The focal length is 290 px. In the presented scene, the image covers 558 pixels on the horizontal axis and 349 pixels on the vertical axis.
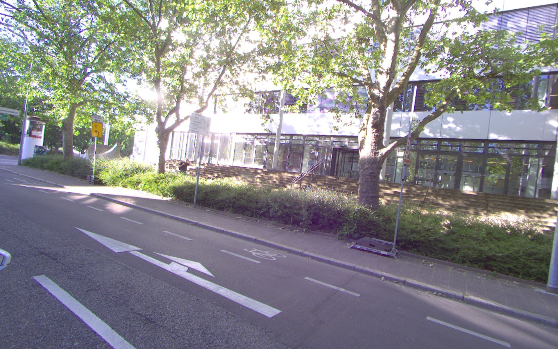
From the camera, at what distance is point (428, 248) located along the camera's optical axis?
722cm

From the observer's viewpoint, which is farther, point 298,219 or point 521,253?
point 298,219

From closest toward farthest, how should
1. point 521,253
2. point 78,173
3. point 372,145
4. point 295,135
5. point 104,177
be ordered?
point 521,253 → point 372,145 → point 104,177 → point 78,173 → point 295,135

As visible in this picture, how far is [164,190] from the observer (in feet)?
41.3

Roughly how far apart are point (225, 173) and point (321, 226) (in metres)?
13.2

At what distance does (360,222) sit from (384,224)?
638 mm

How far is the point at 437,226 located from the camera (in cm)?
782

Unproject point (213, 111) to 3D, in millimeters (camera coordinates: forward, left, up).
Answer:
(29639, 6864, 7000)

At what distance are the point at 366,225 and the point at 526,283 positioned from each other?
11.6ft

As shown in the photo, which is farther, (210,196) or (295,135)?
(295,135)

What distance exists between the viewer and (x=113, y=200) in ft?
36.5

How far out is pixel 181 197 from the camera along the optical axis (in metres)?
12.2

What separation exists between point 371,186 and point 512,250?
11.7ft

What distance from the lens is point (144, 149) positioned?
28.7 meters

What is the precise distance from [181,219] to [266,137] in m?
17.7

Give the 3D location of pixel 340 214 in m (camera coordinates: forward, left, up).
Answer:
(8.41, -1.77, -0.91)

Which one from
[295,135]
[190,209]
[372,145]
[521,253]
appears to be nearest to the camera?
[521,253]

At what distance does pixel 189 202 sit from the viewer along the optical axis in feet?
39.1

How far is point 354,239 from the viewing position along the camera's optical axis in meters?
8.13

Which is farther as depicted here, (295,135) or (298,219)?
(295,135)

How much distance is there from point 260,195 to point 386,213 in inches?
167

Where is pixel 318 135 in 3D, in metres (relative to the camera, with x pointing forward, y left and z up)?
(23.31, -3.08, 3.62)

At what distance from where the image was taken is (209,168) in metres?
22.7
